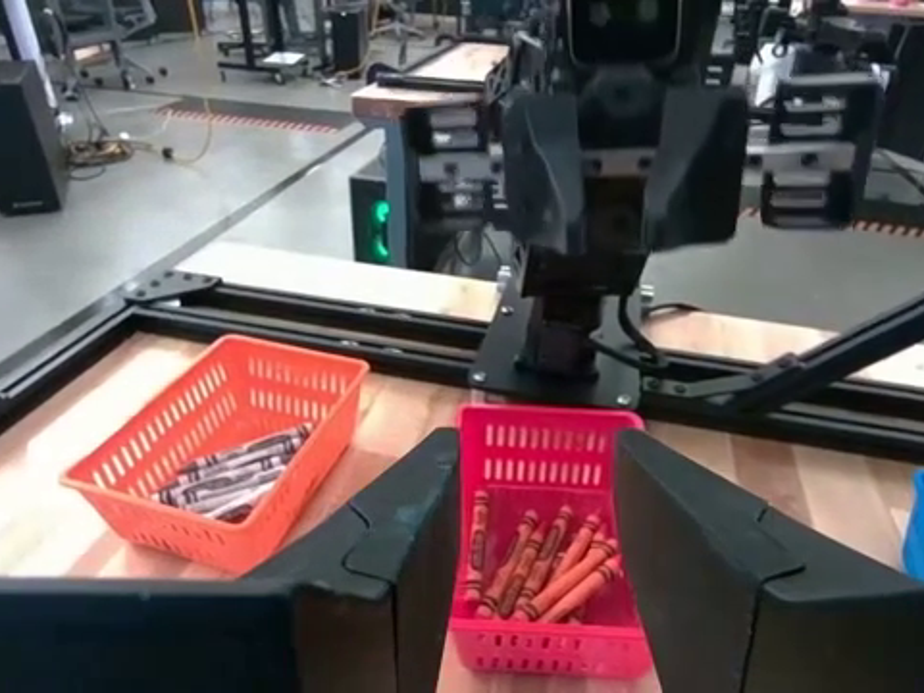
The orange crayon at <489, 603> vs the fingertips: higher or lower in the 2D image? lower
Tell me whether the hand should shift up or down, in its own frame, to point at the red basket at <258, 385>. down
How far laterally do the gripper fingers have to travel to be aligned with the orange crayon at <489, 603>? left 9 mm
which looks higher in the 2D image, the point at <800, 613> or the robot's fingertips the robot's fingertips
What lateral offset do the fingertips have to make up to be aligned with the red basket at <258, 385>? left 175 mm
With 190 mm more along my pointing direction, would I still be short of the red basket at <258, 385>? yes
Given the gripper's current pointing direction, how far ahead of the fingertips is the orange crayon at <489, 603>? ~165 mm
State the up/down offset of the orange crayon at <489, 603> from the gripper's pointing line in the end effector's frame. down 180 mm
